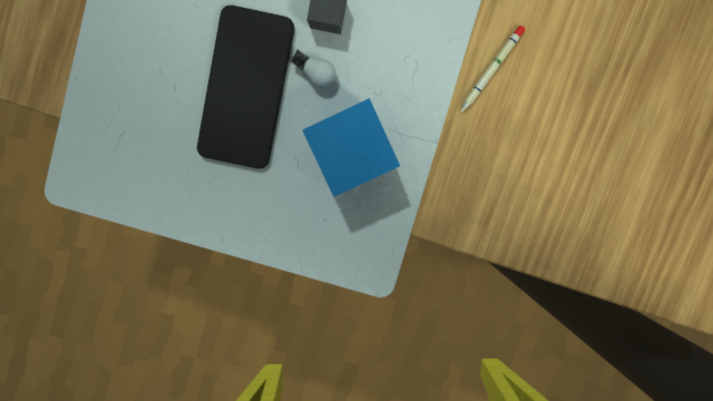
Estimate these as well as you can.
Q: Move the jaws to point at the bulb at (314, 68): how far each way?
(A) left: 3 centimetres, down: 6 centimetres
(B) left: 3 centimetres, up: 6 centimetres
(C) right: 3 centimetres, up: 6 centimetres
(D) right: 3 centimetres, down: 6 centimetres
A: B
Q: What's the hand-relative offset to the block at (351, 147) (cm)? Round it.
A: Left: 0 centimetres, up: 0 centimetres, forward: 28 centimetres.
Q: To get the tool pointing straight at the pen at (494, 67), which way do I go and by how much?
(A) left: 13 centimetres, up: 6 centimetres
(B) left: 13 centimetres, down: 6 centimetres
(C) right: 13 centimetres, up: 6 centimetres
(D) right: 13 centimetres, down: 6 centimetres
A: C
